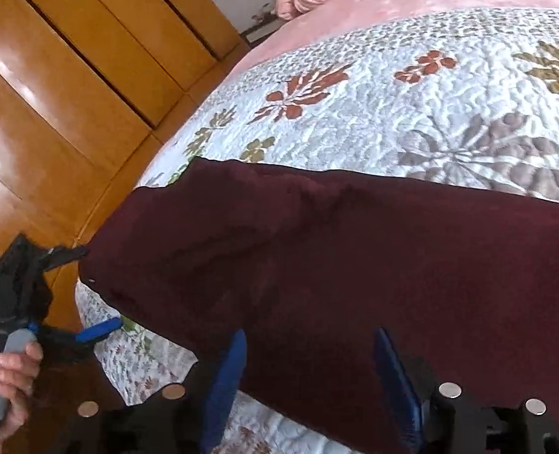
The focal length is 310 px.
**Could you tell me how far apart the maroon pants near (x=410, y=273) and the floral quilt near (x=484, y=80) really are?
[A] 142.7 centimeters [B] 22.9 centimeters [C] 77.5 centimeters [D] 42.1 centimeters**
[B] 22.9 centimeters

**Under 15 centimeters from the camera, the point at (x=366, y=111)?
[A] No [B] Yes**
[A] No

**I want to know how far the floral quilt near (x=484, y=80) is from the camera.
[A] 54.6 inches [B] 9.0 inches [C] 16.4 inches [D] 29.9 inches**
[B] 9.0 inches

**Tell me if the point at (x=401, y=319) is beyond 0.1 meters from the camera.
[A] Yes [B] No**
[A] Yes

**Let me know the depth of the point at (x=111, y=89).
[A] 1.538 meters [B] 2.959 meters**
[A] 1.538 meters

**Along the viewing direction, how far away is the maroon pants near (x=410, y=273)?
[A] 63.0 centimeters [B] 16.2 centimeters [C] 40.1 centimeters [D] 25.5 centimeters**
[B] 16.2 centimeters

